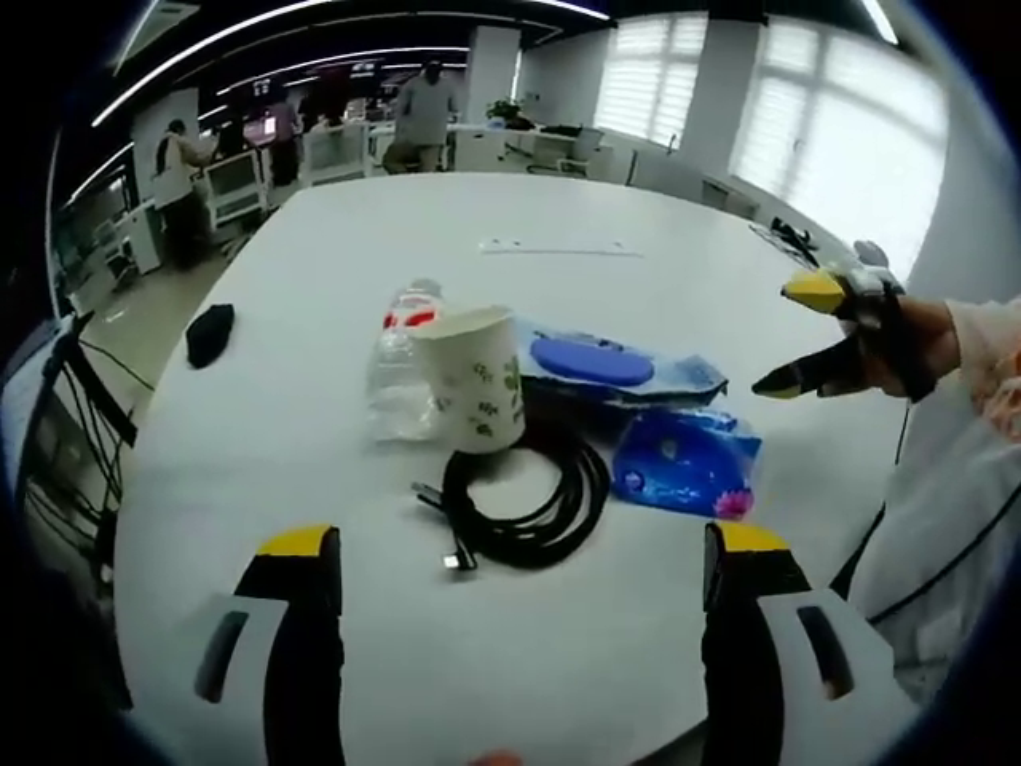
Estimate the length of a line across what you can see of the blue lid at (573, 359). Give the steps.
Actual span ≈ 10.4 cm
Edge pixels: (531, 353), (652, 371)
Apparent span = sqrt((652 - 531)^2 + (371 - 353)^2) = 122 px
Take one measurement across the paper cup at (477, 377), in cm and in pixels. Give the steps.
Actual span ≈ 5.5 cm
Edge pixels: (427, 384), (519, 372)
Apparent span = sqrt((519 - 427)^2 + (384 - 372)^2) = 93 px
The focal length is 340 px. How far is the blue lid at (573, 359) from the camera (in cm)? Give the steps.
Distance from the camera = focal length * actual span / apparent span = 340 * 10.4 / 122 = 29.0 cm
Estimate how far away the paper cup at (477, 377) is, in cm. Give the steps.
Distance from the camera = focal length * actual span / apparent span = 340 * 5.5 / 93 = 20.1 cm
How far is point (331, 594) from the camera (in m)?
0.069
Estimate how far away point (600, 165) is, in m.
2.647
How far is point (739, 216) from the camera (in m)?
1.877
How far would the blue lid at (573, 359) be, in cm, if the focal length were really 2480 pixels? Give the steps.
Distance from the camera = focal length * actual span / apparent span = 2480 * 10.4 / 122 = 211.4 cm
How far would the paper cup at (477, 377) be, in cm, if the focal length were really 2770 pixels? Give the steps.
Distance from the camera = focal length * actual span / apparent span = 2770 * 5.5 / 93 = 163.8 cm
